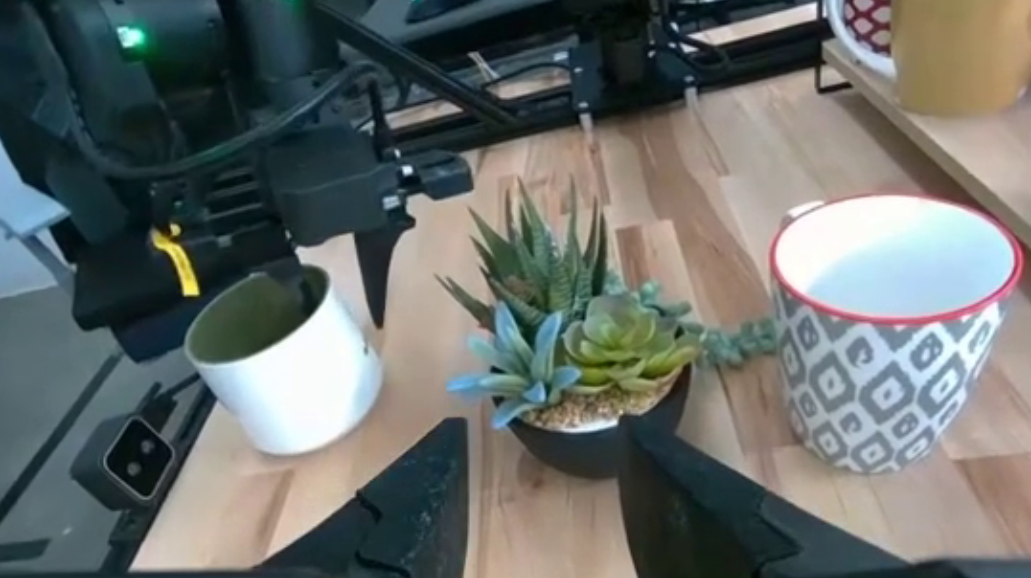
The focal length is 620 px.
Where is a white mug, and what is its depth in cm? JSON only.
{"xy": [292, 372], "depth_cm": 35.7}
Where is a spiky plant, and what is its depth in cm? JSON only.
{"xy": [543, 276], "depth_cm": 30.5}
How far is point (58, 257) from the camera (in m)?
1.334
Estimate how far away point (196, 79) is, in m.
0.283
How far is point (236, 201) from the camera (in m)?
0.323
